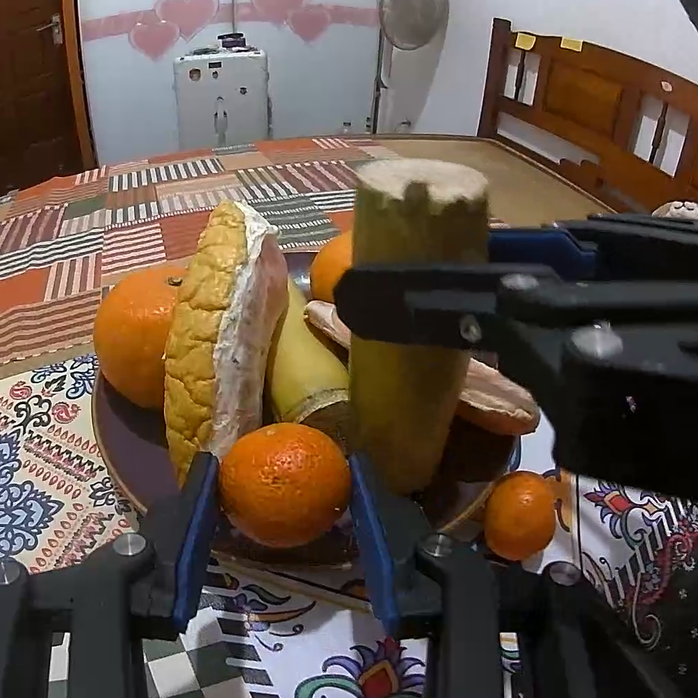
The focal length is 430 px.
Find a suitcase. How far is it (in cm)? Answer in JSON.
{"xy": [222, 91], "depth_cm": 139.5}
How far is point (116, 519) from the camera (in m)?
0.159
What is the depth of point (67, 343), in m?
0.518
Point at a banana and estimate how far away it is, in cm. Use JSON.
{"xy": [301, 366], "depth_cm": 16.4}
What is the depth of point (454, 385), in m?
0.115
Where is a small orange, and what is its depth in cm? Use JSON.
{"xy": [285, 485], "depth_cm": 10.2}
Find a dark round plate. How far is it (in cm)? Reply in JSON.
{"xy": [119, 443], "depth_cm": 16.1}
